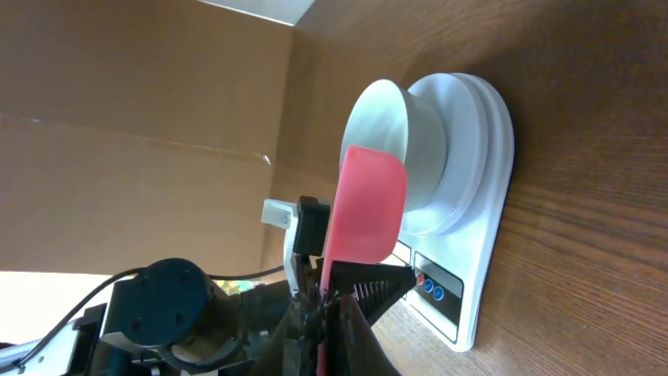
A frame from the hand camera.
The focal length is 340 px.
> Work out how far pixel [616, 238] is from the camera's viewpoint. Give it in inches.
7.4in
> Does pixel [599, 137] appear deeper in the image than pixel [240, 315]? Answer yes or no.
No
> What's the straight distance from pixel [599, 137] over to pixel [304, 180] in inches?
23.5in
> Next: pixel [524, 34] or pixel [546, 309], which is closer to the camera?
Pixel [546, 309]
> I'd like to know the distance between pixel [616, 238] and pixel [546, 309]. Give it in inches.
2.5in
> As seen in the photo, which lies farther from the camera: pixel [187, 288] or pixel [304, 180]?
Pixel [304, 180]
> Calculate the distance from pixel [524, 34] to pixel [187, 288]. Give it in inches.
12.0in
